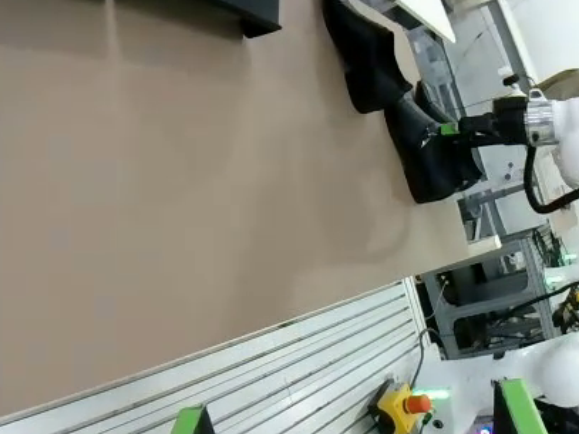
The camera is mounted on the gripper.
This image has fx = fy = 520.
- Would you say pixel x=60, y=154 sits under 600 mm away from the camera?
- Yep.
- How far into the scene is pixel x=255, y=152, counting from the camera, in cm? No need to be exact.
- 64 cm.
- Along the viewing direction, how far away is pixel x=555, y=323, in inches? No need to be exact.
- 96 in.
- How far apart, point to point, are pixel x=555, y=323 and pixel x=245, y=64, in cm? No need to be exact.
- 243 cm.
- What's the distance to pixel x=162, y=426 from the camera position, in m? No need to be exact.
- 0.58 m.
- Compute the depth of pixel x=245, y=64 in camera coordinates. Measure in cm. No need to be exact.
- 67 cm.
